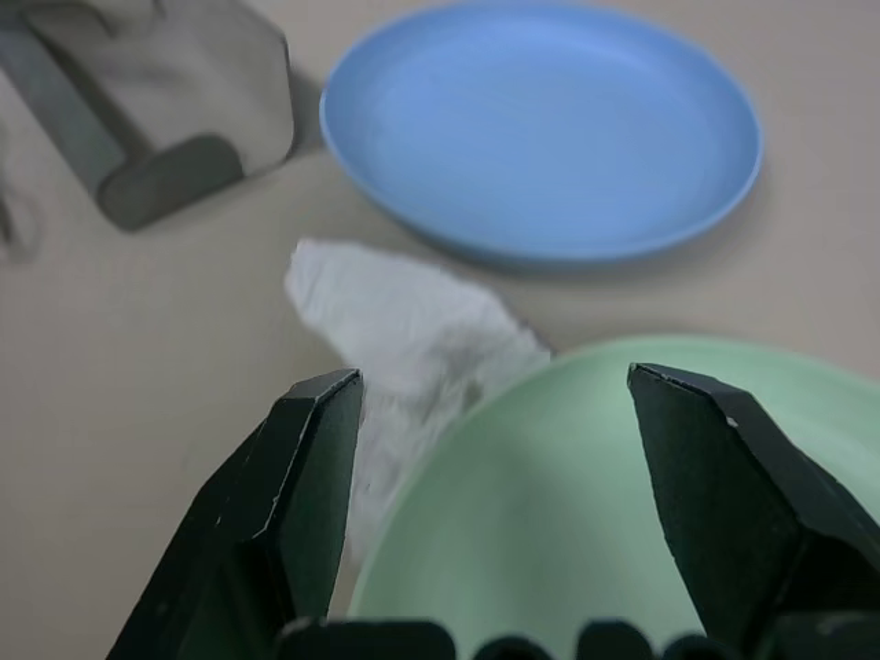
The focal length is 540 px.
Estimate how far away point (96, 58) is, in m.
0.269
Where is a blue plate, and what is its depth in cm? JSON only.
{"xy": [530, 134], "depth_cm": 25.6}
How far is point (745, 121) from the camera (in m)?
0.242
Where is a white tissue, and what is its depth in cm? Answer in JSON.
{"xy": [435, 343], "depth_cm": 16.0}
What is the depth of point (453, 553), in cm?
14.6
